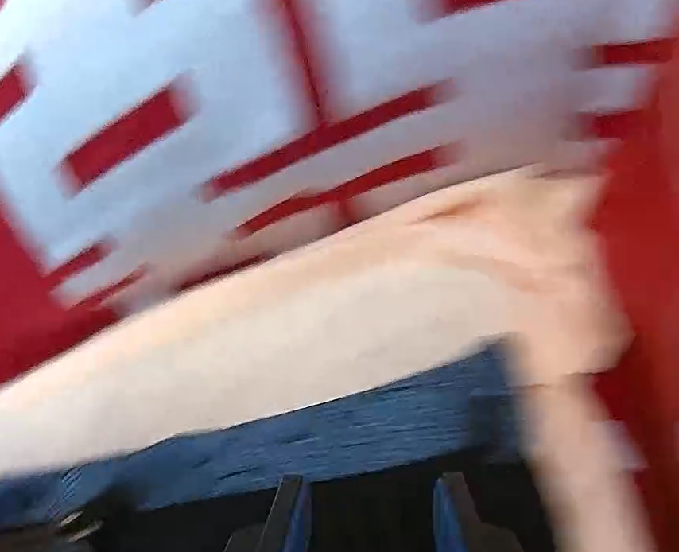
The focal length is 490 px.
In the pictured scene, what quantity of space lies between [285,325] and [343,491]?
0.092 m

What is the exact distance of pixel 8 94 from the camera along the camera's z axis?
0.543ft

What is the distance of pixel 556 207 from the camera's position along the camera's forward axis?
8.75 inches

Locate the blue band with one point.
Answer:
[348, 436]

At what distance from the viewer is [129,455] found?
0.745 feet

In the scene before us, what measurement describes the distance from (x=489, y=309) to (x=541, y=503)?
0.090 metres

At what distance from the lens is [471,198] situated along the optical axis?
226 mm

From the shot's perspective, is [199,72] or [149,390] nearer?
[199,72]

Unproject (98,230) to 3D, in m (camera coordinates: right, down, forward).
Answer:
(-0.117, -0.026, 0.218)

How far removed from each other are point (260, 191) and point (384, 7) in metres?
0.096

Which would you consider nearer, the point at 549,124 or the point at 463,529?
the point at 463,529

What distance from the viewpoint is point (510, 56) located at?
170mm

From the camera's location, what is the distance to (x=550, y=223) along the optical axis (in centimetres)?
22.1

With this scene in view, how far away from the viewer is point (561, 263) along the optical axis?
0.210 metres

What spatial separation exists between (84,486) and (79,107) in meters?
0.191

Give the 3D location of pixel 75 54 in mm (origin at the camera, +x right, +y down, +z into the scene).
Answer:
(-104, -92, 160)

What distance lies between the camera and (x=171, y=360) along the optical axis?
0.252m
